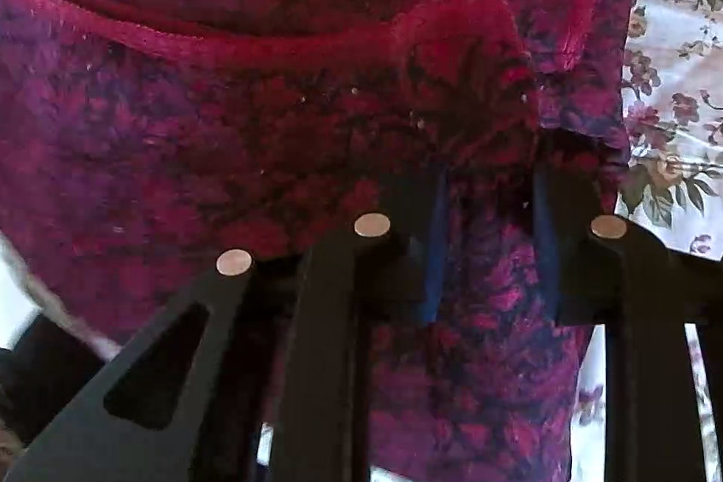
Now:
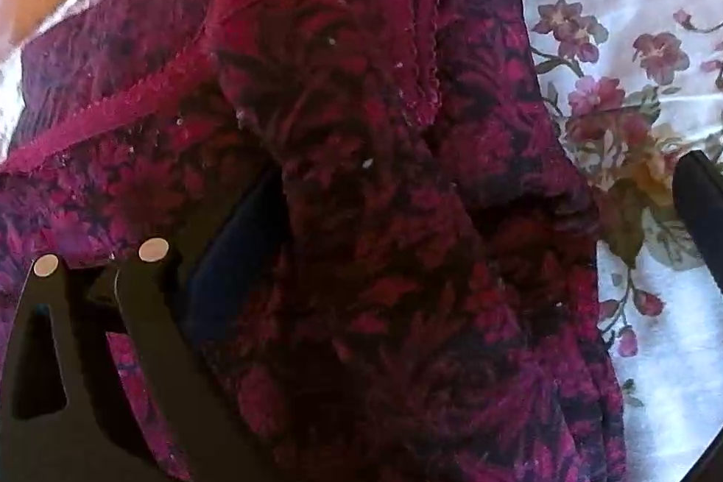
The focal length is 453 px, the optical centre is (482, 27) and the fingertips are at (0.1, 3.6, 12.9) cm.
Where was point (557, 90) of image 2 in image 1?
[622, 100]
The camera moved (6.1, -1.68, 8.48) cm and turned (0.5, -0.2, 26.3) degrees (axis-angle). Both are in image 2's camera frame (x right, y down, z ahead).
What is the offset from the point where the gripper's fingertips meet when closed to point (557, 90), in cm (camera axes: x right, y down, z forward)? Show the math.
Same point in image 1: (622, 100)
Lens distortion: too large to triangulate
Depth ≈ 14.4 cm
Right of the camera = (x − centre x) × depth ÷ focal length = (557 − 482) × 14.4 ÷ 453 = 2.4 cm
Down from the camera = (y − centre y) × depth ÷ focal length = (90 − 27) × 14.4 ÷ 453 = 2.0 cm
From the fingertips = (right, down, depth) − fingertips = (2.4, 2.0, 14.4) − (0.1, 3.6, 12.9) = (2.3, -1.6, 1.5) cm
Between the fingers? no
